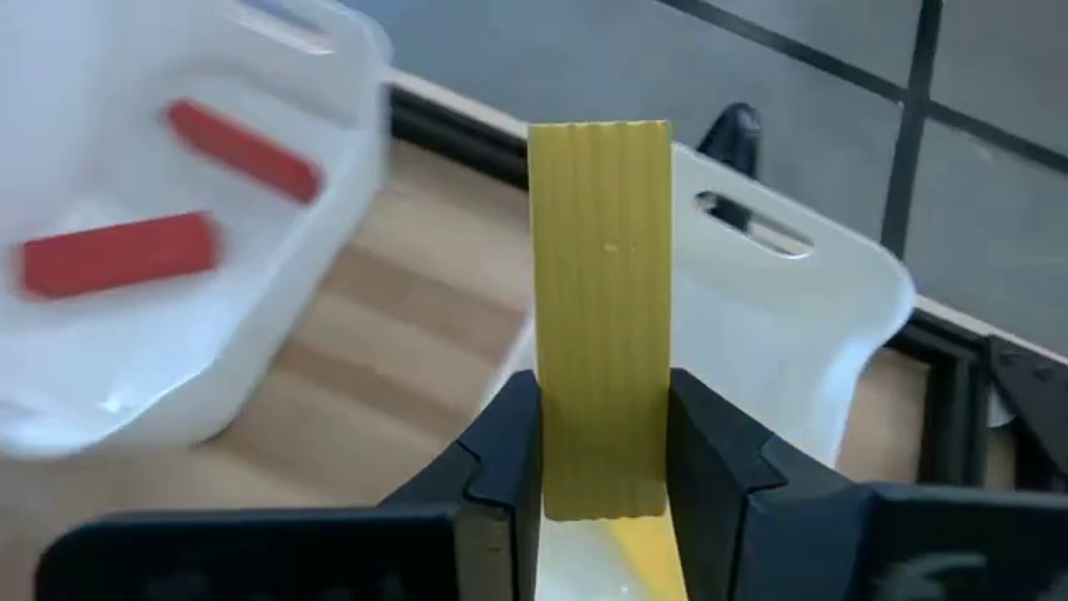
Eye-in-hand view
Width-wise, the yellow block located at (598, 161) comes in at 23 millimetres.
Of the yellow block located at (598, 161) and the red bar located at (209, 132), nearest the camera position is the yellow block.
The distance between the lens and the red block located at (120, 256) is 248 millimetres.
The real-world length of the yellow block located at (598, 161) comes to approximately 68 millimetres.
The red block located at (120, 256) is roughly 28 millimetres across.
